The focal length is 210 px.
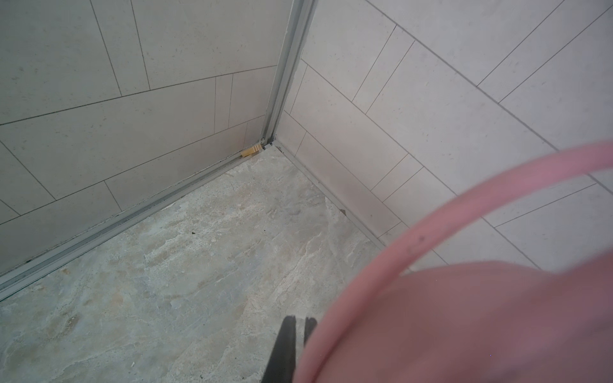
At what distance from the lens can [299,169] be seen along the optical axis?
567mm

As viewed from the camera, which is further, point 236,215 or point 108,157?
point 236,215

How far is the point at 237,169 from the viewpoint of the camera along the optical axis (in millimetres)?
496

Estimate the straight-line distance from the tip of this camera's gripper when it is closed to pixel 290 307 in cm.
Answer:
32.0

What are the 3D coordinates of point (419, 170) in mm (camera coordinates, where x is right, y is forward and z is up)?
(245, 424, 60)

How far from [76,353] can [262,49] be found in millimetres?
522

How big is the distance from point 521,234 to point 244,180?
1.743ft

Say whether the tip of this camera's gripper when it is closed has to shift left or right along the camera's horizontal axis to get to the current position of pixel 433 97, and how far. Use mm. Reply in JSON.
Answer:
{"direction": "right", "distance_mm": 228}

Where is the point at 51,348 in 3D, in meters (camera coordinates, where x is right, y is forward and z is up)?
(-0.307, 0.266, -0.168)

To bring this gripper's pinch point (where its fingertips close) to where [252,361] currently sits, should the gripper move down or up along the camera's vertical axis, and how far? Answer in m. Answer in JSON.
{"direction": "down", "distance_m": 0.177}

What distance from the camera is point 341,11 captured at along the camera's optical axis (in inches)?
14.82

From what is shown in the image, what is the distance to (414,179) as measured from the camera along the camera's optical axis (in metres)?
0.438

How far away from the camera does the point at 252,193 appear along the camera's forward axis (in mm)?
479

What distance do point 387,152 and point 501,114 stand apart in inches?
6.90

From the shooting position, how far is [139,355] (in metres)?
0.290

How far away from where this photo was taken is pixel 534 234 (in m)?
0.359

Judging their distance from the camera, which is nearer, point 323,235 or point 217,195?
point 217,195

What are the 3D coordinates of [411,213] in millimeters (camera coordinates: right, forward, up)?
(257, 479, -20)

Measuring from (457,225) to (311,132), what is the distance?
0.515 m

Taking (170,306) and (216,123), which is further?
(216,123)

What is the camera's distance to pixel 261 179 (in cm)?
50.7

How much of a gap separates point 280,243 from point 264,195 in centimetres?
11.1

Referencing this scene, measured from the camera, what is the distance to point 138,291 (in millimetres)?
324

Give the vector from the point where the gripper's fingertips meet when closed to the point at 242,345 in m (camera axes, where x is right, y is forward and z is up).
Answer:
(-0.084, 0.242, -0.157)

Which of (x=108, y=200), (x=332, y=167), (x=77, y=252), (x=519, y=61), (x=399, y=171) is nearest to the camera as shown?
(x=519, y=61)

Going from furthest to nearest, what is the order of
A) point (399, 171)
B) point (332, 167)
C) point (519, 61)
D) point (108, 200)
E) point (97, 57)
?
1. point (332, 167)
2. point (399, 171)
3. point (108, 200)
4. point (519, 61)
5. point (97, 57)

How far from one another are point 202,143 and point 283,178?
194mm
